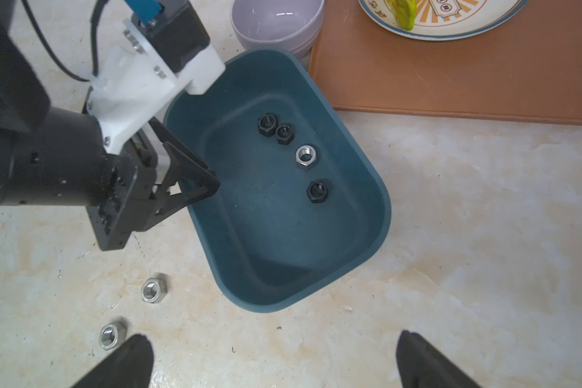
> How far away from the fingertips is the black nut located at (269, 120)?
Close to 10.2 in.
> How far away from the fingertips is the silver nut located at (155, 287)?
Close to 9.8 in.
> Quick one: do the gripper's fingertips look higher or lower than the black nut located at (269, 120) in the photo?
In the photo, the gripper's fingertips appear lower than the black nut located at (269, 120).
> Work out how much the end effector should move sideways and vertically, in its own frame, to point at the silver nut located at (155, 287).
You'd move 5.4 in left and 5.3 in down.
